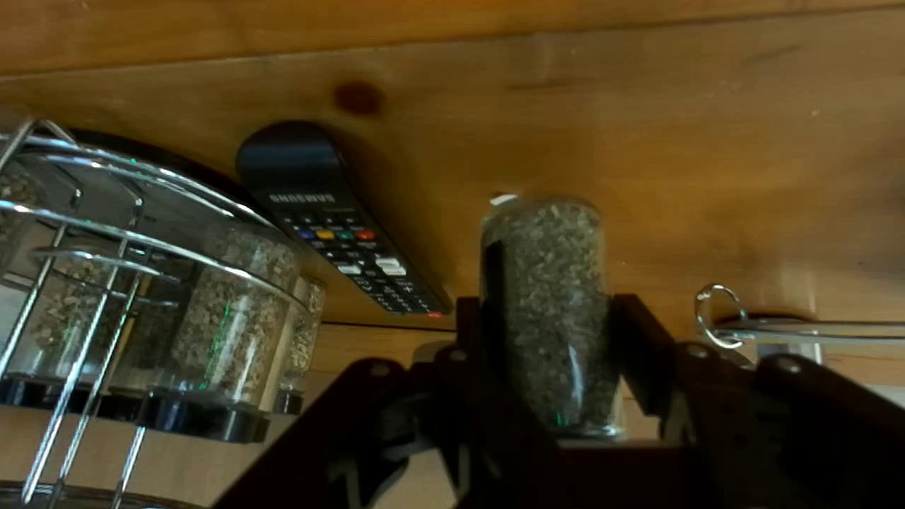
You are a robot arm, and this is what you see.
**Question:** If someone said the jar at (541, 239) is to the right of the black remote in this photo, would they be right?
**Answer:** yes

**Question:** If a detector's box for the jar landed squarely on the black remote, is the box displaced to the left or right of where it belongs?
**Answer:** left

